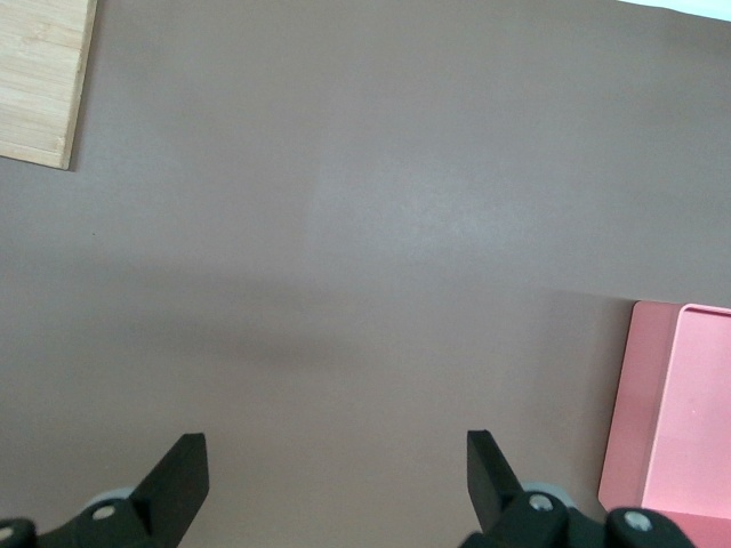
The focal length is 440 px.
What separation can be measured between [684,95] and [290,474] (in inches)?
29.90

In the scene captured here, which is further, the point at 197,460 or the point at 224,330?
the point at 224,330

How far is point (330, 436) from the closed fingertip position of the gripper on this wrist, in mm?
492

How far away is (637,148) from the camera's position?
602 mm

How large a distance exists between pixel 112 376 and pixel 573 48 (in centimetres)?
77.4

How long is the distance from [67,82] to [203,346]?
0.38 meters

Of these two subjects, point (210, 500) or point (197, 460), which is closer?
point (197, 460)

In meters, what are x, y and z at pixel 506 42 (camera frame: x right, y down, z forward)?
(0.185, -0.312, 0.587)

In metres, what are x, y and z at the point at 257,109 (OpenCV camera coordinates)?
(-0.147, -0.222, 0.586)

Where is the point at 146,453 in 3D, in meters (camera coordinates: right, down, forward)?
(-0.313, 0.252, 0.620)

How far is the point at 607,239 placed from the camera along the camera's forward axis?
61.1 centimetres

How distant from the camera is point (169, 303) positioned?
0.60 metres

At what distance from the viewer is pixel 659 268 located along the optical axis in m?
0.62

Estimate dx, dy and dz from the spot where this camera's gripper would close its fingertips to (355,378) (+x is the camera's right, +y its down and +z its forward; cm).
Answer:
(-0.7, 8.4, 45.5)

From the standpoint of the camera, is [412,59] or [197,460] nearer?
[197,460]

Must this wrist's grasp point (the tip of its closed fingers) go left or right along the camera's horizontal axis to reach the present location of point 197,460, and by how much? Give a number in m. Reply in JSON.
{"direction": "left", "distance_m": 0.044}

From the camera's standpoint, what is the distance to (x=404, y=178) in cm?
59.8

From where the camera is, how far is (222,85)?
1.913 ft

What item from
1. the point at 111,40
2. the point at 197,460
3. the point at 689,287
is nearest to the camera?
the point at 197,460

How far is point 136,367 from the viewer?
24.01 inches

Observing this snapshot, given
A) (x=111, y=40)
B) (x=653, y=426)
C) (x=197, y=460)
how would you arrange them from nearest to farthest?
(x=197, y=460), (x=653, y=426), (x=111, y=40)

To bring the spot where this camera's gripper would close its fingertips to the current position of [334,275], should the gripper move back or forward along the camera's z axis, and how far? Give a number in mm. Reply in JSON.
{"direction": "forward", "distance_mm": 443}

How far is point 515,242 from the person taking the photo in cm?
60.9

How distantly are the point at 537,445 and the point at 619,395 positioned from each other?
5.32 inches

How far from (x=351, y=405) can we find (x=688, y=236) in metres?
0.53

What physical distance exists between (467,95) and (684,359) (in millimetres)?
483

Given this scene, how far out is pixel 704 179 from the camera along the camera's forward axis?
23.91 inches
